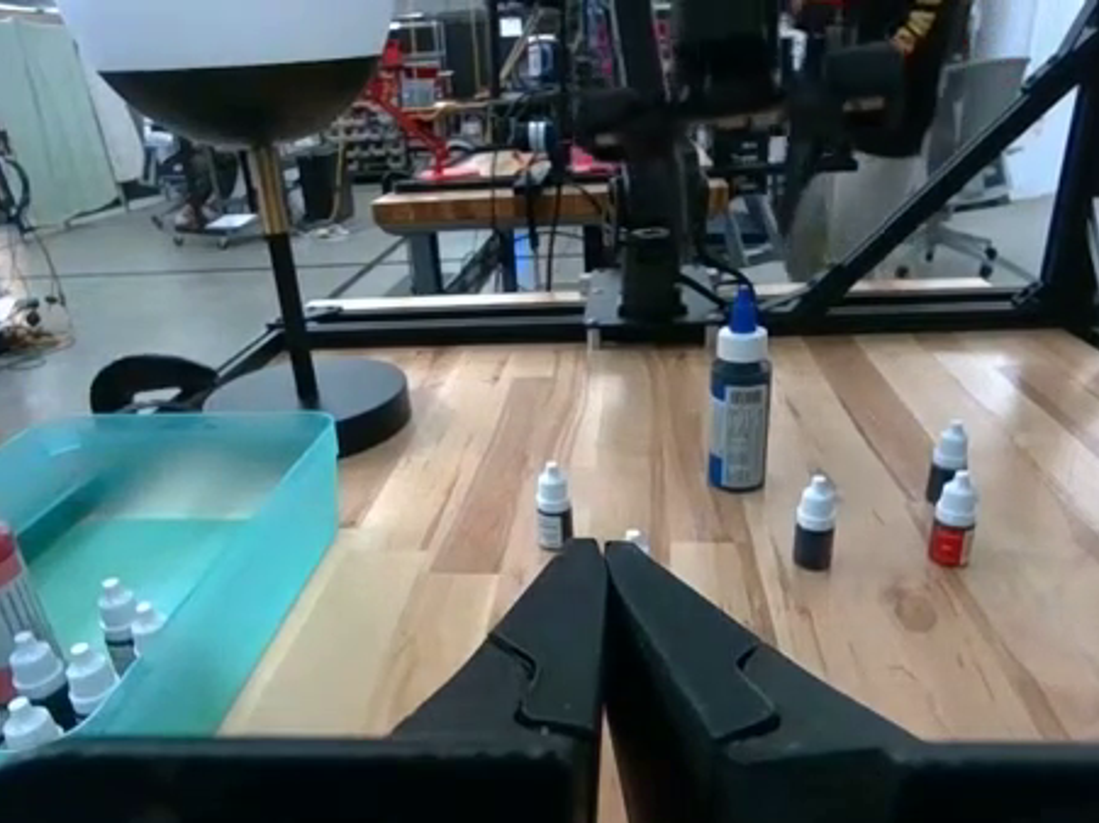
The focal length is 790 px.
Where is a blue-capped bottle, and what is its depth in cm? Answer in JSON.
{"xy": [742, 366], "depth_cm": 44.1}
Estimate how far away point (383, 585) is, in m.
0.410
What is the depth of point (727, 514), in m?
0.451
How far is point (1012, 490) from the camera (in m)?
0.455
